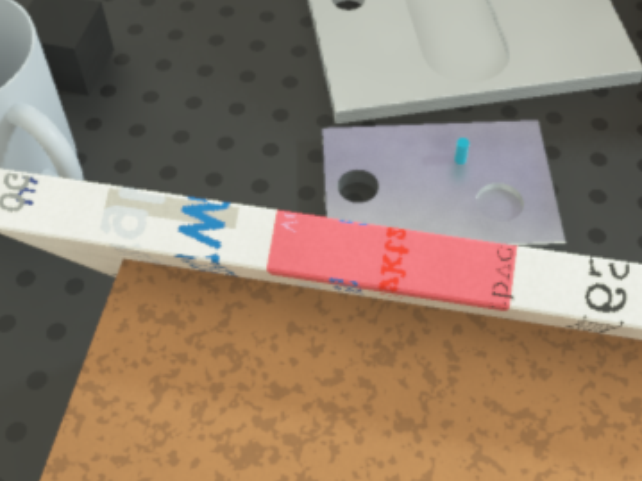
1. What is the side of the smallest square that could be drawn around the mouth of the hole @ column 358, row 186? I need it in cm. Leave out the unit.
2.0
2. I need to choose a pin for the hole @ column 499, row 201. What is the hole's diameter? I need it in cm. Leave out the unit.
2.2
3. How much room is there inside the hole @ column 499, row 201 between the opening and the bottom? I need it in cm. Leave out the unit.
0.4
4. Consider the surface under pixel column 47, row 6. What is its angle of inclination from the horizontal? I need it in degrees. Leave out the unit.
0
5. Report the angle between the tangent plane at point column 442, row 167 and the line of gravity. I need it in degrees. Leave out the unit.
90
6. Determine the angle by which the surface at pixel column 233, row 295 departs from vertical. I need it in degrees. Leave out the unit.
90
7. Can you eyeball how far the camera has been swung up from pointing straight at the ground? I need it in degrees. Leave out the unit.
33
